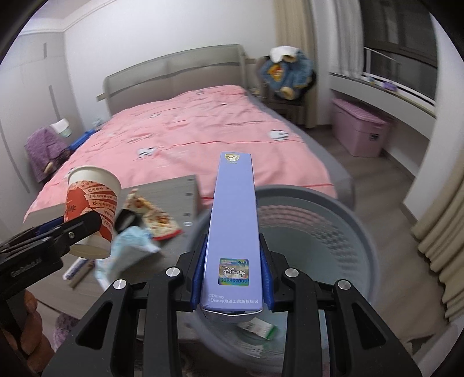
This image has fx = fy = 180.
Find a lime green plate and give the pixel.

Not in view.

Find a purple box. Give the pixel, then the depth in cm.

(235,223), 11.4 cm

